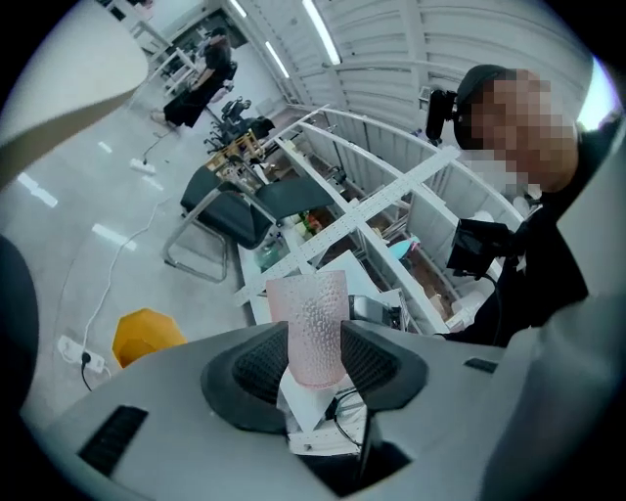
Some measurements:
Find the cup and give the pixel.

(313, 323)

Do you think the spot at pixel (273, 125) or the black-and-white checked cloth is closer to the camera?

black-and-white checked cloth not visible

